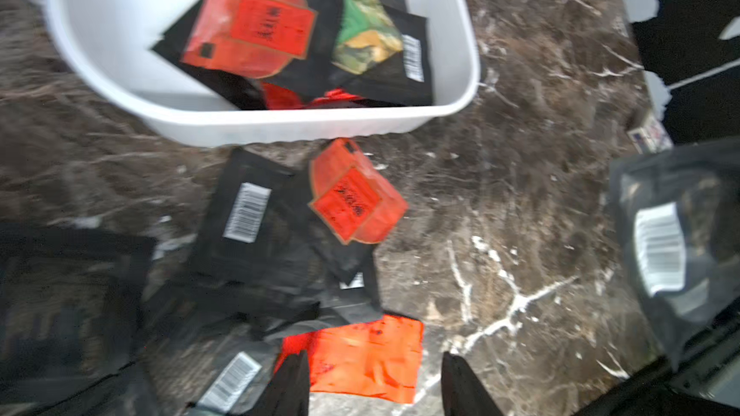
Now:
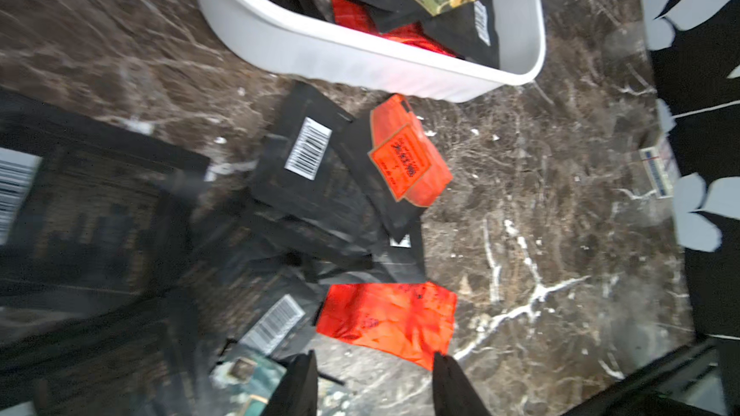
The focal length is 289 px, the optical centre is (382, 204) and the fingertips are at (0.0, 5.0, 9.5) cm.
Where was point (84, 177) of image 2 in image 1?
[37, 280]
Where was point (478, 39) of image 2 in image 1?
[407, 78]
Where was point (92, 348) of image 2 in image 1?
out of view
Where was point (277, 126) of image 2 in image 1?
[218, 195]
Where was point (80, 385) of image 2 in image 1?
out of view
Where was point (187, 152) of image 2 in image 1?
[132, 238]
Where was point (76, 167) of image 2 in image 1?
[30, 273]
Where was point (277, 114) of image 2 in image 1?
[218, 183]
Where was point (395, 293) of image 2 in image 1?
[349, 334]
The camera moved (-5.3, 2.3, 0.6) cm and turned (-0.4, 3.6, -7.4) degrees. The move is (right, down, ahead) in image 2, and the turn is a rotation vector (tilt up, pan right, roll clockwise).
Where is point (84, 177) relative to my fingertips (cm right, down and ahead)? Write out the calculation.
Same point in image 1: (37, 280)
Lens distortion: small
Corrected for the turn = (37, 280) rotated by (0.4, -3.6, 7.4) degrees = (-18, 234)
Disparity in x = -18 - 84 = -102 px
Pixels from centre = -18 - 382 = -400 px
Depth = (focal length * move right - pixels from centre * move ahead) / disparity = (289 * (-5.3) - (-400) * 0.6) / (-102) = (-1531.7 - (-240)) / (-102) = -1291.7 / (-102) = 12.7 cm
Right of the camera = (x - centre x) * depth / focal length = (84 - 382) * 12.7 / 289 = -13.1 cm
Down from the camera = (y - centre y) * depth / focal length = (177 - 204) * 12.7 / 289 = -1.2 cm
From the fingertips = (right, down, depth) - fingertips = (-13.1, -1.2, 12.7) - (0.0, 5.0, 9.5) = (-13.1, -6.2, 3.2) cm
If I closed now, would that point be between the fingertips? no
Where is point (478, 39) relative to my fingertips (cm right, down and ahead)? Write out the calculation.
Same point in image 1: (407, 78)
Lens distortion: small
Corrected for the turn = (407, 78) rotated by (0.4, -3.6, 7.4) degrees = (405, 79)
Disparity in x = 405 - 478 = -73 px
Pixels from centre = 405 - 382 = 23 px
Depth = (focal length * move right - pixels from centre * move ahead) / disparity = (289 * (-5.3) - 23 * 0.6) / (-73) = (-1531.7 - 13.8) / (-73) = -1545.5 / (-73) = 21.2 cm
Right of the camera ~ 7.1 cm
Down from the camera ~ -11.4 cm
From the fingertips = (right, down, depth) - fingertips = (7.1, -11.4, 21.2) - (0.0, 5.0, 9.5) = (7.1, -16.4, 11.7) cm
If I closed now, would that point be between the fingertips? no
